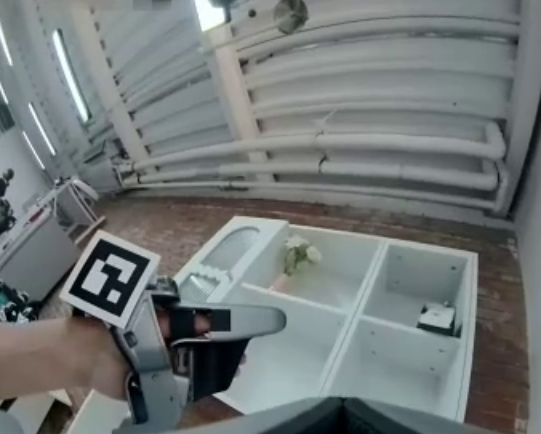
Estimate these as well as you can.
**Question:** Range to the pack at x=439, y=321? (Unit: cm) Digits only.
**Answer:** 45.0

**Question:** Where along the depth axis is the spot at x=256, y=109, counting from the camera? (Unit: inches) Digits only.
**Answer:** 84.8

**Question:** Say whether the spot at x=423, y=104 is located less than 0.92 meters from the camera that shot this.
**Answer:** no

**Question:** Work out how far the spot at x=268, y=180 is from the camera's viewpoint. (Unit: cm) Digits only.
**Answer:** 204.7

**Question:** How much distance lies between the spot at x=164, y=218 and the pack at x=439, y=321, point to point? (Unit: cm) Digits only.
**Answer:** 259.4

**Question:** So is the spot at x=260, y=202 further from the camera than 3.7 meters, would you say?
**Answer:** no

